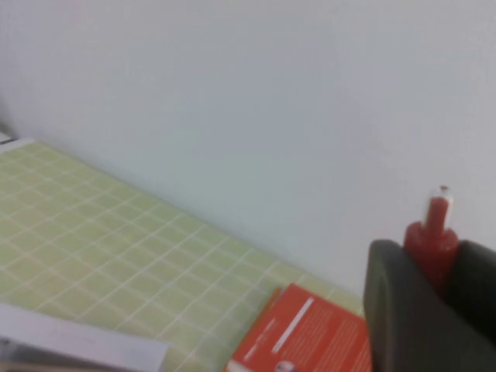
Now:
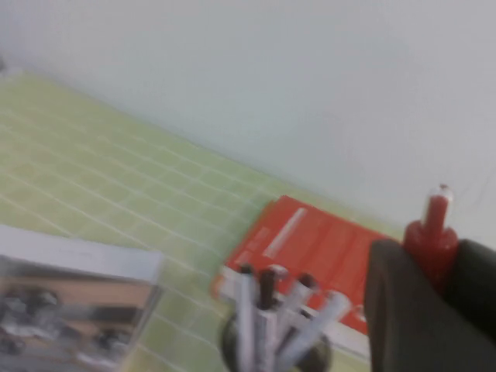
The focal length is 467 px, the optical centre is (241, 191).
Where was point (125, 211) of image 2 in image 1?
[130, 292]
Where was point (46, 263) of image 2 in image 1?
[47, 351]
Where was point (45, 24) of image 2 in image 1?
[61, 94]
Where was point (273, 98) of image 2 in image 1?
[286, 184]
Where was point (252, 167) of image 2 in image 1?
[258, 248]
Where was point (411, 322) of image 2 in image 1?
on the gripper
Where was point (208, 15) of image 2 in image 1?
[227, 103]
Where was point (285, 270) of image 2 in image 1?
[295, 369]
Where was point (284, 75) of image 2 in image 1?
[298, 164]
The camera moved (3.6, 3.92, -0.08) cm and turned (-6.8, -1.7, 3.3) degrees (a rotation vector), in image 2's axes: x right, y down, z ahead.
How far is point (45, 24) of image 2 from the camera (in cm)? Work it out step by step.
In image 1: (61, 94)
Lens distortion: small
Without the rotation = (61, 94) rotated by (6.8, 1.7, -3.3) degrees = (64, 46)
Shift in y = 46 - 24 = 22 px
Pixels from centre = 46 - 191 = -145 px
Depth = (focal length × move down - pixels from centre × move ahead) / shift = (467 × 3.92 - (-145) × (-0.08)) / 22 = (1830.64 - 11.6) / 22 = 1819.04 / 22 = 82.7 cm
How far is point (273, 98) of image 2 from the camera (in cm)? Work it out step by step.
In image 1: (286, 184)
Lens distortion: small
Without the rotation = (286, 184) rotated by (6.8, 1.7, -3.3) degrees = (298, 125)
Shift in y = 125 - 98 = 27 px
Pixels from centre = 125 - 191 = -66 px
Depth = (focal length × move down - pixels from centre × move ahead) / shift = (467 × 3.92 - (-66) × (-0.08)) / 27 = (1830.64 - 5.28) / 27 = 1825.36 / 27 = 67.6 cm
